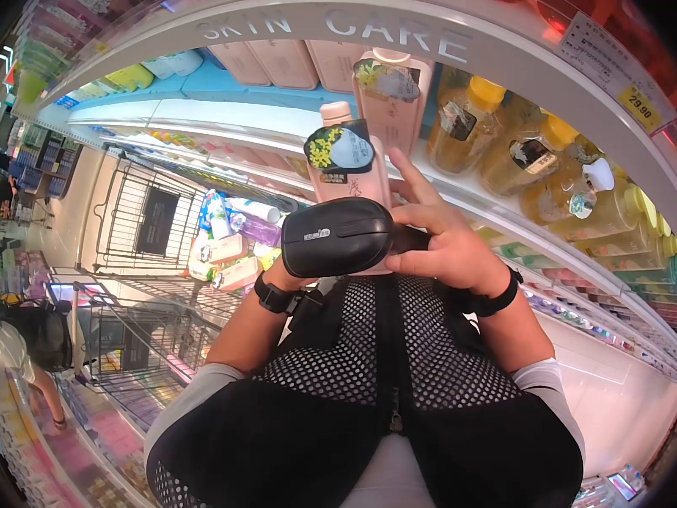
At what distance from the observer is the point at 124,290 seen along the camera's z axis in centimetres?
159.5

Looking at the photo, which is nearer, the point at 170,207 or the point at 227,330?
the point at 227,330

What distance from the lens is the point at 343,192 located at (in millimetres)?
269

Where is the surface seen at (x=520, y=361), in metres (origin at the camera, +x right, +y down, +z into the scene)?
(0.233, 0.135, 0.249)

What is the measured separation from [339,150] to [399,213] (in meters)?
0.09

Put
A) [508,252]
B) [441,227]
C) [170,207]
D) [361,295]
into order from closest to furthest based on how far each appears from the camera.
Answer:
[441,227] → [361,295] → [508,252] → [170,207]

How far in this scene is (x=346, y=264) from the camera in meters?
0.21

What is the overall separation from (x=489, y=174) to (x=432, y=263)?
0.678 feet

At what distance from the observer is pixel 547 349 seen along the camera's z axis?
9.75 inches

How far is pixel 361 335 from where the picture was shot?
271 millimetres

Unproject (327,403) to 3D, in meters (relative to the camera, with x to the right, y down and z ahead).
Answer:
(-0.008, 0.122, 0.186)

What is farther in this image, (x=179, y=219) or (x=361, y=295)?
(x=179, y=219)

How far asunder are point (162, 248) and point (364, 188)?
37.60 inches

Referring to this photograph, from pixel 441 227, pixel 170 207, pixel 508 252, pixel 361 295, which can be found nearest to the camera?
pixel 441 227

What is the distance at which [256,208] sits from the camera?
0.86m

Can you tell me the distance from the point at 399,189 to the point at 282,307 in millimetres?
224

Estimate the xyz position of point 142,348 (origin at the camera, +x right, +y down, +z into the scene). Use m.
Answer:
(-0.852, 0.416, 0.839)

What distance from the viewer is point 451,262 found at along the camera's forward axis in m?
0.23

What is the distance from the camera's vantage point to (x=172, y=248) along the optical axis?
932mm

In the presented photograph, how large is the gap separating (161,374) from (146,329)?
0.29 m

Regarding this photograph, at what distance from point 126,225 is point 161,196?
0.592ft

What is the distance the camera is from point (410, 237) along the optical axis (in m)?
0.25

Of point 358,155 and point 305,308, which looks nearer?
point 358,155
